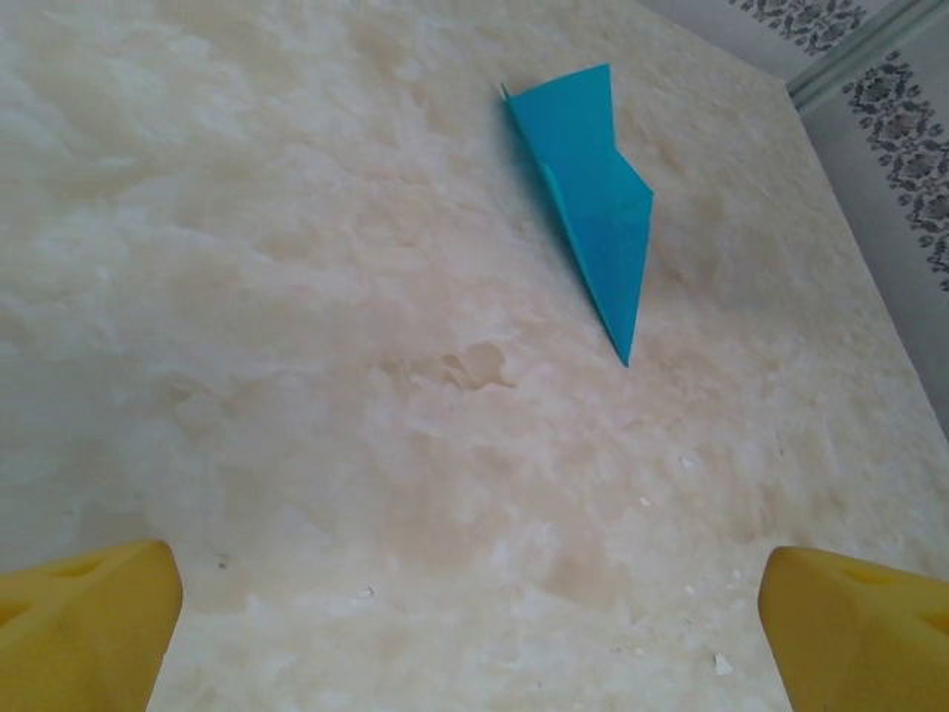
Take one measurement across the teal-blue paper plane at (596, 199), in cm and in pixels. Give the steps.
Actual span ≈ 16.3 cm
Edge pixels: (556, 80), (635, 314)
Apparent span = √((635 − 556)² + (314 − 80)²) = 247 px
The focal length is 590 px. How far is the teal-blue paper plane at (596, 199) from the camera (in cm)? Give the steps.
Depth = focal length × actual span ÷ apparent span = 590 × 16.3 ÷ 247 = 38.9 cm
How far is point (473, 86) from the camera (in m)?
0.404
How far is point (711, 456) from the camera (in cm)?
38.8
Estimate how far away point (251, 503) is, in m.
0.226
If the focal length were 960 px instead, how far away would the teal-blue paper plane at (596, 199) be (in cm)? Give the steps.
Depth = focal length × actual span ÷ apparent span = 960 × 16.3 ÷ 247 = 63.4 cm
